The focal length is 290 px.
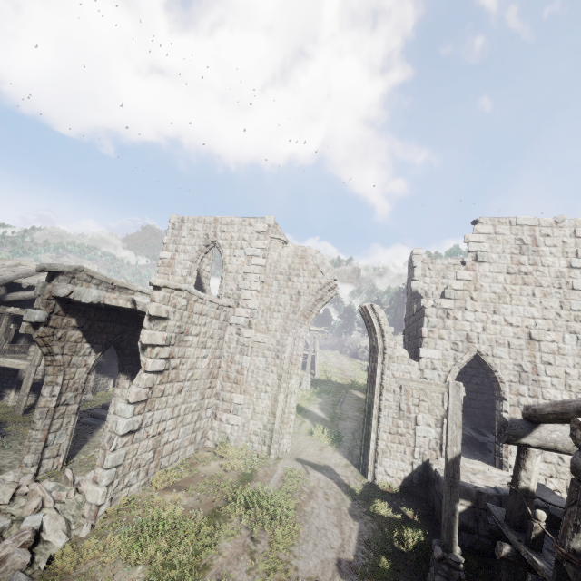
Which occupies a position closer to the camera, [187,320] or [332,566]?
[332,566]

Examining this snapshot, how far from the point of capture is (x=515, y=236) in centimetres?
1182

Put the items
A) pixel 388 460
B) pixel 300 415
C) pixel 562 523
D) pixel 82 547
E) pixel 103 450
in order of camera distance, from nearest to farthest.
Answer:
pixel 562 523 → pixel 82 547 → pixel 103 450 → pixel 388 460 → pixel 300 415

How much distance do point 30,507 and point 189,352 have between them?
5.43 metres

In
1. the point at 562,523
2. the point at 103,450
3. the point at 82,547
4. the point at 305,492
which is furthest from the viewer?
the point at 305,492

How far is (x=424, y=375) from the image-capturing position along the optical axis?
11.5 m

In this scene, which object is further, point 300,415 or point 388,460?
point 300,415

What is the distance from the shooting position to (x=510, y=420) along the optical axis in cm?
645

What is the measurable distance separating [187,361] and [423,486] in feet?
32.0

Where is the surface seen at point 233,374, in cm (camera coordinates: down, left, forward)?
(373, 252, 1291)

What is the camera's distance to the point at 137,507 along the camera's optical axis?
8.12m

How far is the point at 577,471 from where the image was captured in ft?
14.1

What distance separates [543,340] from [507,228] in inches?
181

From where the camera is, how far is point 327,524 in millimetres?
8328

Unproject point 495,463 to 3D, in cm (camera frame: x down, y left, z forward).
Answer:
(622, -737, 1045)

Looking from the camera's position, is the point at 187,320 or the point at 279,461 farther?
the point at 279,461

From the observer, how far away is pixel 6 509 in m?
6.99

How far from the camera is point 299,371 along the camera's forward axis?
42.3ft

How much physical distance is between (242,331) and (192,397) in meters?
3.41

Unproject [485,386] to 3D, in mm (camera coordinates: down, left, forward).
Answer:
(5151, -10474, 15625)

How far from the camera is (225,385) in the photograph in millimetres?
12898

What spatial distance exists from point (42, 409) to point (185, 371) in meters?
4.33

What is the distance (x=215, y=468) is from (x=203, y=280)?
11177mm
